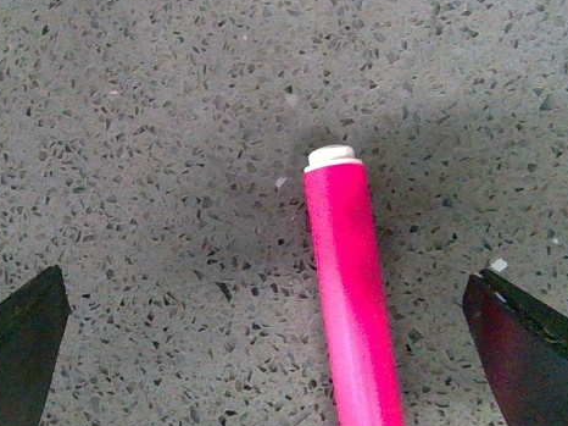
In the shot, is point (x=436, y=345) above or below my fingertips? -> below
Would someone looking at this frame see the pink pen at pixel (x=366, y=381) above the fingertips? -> no
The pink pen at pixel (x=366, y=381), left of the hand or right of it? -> right
